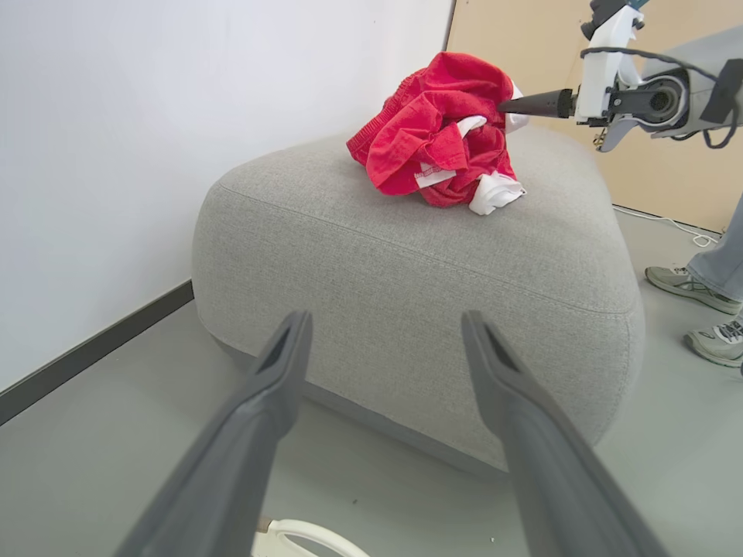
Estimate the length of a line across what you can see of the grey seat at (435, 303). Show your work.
True size ~ 51.4 cm
Edges: (200, 315), (638, 294)
Apparent size = sqrt((638 - 200)**2 + (315 - 294)**2) = 439 px
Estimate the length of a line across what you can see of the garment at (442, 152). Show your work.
True size ~ 17.7 cm
Edges: (388, 194), (519, 93)
Apparent size = sqrt((519 - 388)**2 + (194 - 93)**2) = 165 px
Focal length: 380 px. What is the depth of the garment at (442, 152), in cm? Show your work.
Depth = focal length * true size / apparent size = 380 * 17.7 / 165 = 40.8 cm
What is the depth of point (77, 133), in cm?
45.3
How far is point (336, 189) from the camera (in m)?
0.425
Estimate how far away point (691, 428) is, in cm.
66.3
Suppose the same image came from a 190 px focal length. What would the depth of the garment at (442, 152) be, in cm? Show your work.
Depth = focal length * true size / apparent size = 190 * 17.7 / 165 = 20.4 cm
